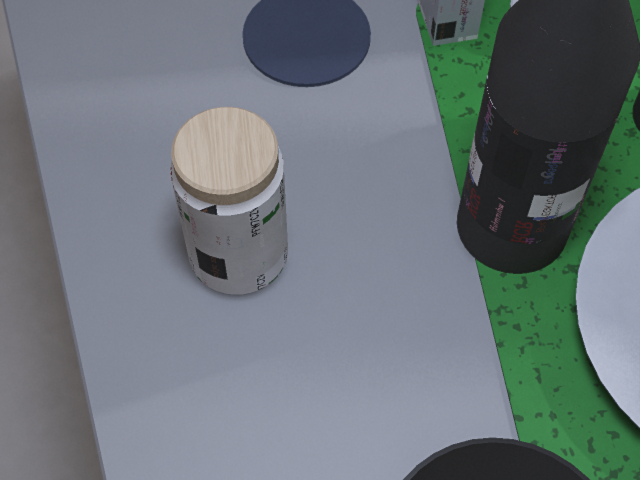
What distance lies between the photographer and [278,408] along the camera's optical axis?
65.3 cm

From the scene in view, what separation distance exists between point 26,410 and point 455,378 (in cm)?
94.4

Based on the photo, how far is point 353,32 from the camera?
2.627ft

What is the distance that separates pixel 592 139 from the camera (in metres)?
0.572

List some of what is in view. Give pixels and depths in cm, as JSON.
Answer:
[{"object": "jar", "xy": [231, 199], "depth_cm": 59.1}]

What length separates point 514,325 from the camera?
679 mm

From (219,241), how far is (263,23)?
0.244 m

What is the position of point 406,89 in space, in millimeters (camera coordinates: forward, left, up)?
(778, -64, 111)

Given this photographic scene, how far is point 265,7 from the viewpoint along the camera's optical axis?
0.813 metres

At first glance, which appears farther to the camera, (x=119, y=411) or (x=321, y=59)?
(x=321, y=59)

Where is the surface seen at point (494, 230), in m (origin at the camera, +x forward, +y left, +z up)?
(0.661, -0.110, 0.006)

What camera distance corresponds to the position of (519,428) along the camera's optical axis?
644 millimetres

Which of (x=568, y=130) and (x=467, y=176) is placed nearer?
(x=568, y=130)

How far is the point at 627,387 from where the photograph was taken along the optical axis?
63.9cm

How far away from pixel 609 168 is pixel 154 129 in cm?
32.5

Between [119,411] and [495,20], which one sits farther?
[495,20]

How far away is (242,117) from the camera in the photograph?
611mm

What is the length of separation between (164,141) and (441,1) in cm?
22.3
